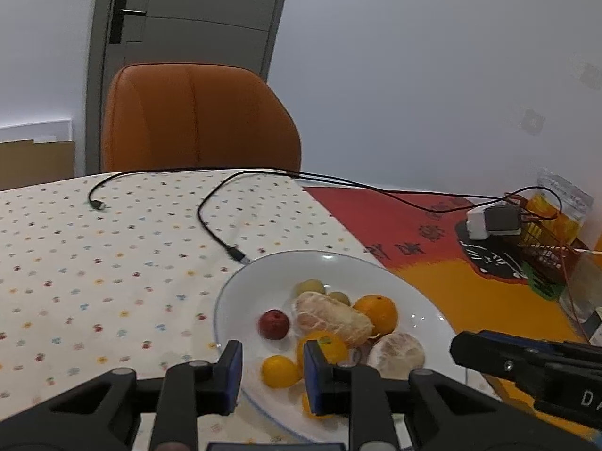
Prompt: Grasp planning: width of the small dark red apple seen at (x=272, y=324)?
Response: about 25mm

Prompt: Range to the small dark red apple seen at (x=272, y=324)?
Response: about 276mm

